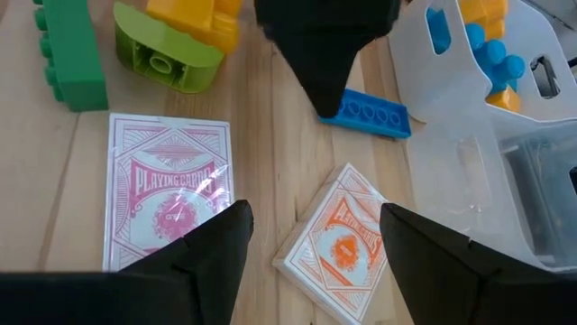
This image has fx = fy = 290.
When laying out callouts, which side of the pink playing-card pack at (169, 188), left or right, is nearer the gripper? right
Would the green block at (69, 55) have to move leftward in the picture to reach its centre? no
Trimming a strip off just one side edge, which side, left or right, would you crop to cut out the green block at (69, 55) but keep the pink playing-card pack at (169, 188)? left
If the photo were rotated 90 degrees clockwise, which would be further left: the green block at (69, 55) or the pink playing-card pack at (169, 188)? the pink playing-card pack
